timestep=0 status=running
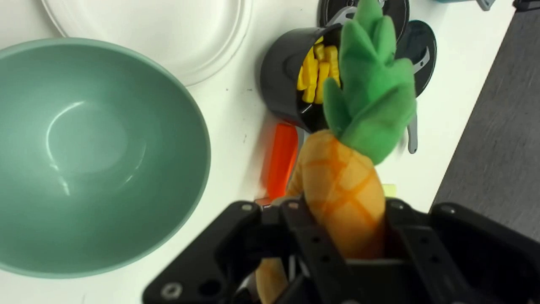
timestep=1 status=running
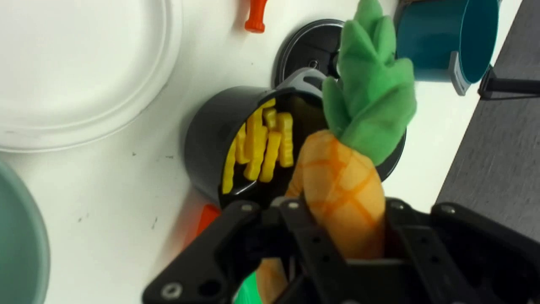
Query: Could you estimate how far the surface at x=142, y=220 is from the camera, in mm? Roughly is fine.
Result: Looks like 250 mm.
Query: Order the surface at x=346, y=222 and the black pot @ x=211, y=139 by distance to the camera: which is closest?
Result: That would be the surface at x=346, y=222.
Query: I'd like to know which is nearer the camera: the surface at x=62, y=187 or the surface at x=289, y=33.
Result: Looks like the surface at x=62, y=187.
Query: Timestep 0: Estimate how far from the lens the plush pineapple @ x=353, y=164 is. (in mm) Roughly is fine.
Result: Depth: 129 mm.
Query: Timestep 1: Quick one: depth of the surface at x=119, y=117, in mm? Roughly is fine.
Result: That's 214 mm.
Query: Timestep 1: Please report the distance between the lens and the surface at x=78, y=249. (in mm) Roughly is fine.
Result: The depth is 226 mm.
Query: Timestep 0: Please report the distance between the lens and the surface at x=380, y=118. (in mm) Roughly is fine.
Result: The depth is 131 mm.
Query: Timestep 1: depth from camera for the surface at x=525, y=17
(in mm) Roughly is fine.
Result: Maybe 813 mm.
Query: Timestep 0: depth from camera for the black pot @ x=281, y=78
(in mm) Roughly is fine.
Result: About 306 mm.
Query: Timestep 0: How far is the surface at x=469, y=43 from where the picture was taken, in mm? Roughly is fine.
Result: Maybe 550 mm.
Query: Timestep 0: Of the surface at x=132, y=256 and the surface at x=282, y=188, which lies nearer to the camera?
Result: The surface at x=132, y=256 is closer.
